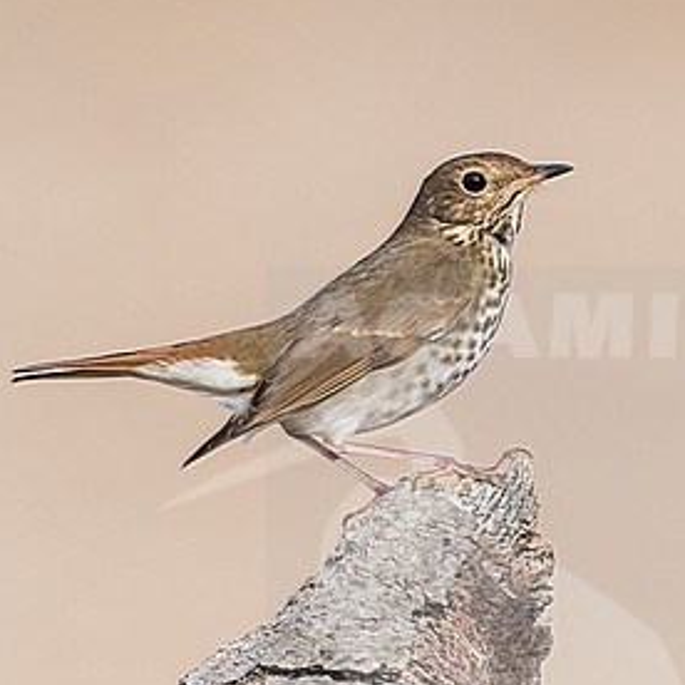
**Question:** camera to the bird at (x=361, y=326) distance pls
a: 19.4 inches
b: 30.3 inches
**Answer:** b

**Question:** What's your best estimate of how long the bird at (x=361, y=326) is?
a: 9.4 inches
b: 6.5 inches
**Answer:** b

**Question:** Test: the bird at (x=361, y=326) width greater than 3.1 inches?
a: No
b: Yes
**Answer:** a

